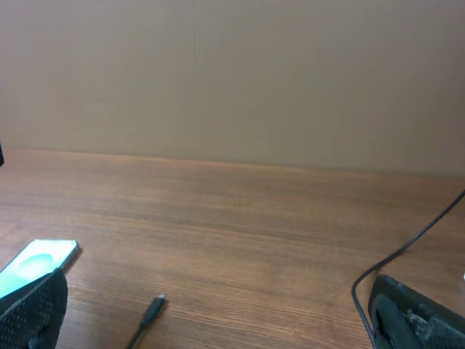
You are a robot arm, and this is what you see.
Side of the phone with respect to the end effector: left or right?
left

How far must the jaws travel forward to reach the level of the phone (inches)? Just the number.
9.2

